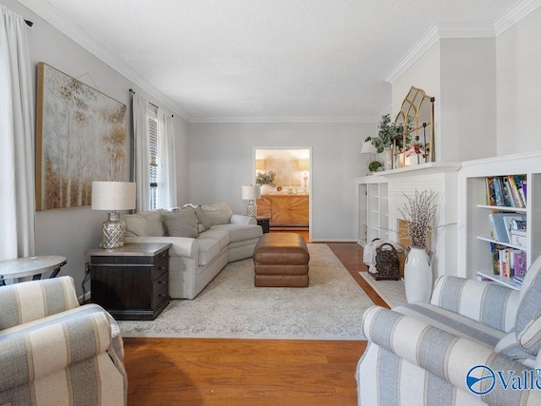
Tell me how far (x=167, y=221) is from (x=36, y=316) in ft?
7.82

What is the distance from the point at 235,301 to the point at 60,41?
3085mm

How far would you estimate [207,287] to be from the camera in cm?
355

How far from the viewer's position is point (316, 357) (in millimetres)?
2085

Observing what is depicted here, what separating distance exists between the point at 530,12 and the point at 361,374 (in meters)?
3.20

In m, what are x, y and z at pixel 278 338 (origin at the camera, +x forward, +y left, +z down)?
(2.34, -0.06, 1.10)

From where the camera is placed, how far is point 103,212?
357cm

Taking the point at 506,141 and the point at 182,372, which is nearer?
the point at 182,372

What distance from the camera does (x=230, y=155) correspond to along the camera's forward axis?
665 centimetres

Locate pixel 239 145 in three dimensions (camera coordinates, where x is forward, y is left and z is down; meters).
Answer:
(6.64, 0.71, -1.30)

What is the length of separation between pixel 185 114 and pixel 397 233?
4834 mm

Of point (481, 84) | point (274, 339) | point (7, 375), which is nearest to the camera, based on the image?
point (7, 375)

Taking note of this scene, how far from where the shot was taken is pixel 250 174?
665cm

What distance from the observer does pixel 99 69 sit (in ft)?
11.1

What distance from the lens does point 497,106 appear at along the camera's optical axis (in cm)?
282

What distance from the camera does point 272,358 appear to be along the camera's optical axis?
6.78 feet

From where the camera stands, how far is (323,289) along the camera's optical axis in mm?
3446

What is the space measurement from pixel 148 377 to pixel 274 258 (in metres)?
1.88

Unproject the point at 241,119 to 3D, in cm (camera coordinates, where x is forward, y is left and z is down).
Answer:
(652, 64, -188)

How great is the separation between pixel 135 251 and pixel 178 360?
1087mm

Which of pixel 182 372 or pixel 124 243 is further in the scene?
pixel 124 243

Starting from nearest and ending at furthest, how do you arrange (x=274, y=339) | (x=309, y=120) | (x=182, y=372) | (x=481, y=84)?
(x=182, y=372)
(x=274, y=339)
(x=481, y=84)
(x=309, y=120)
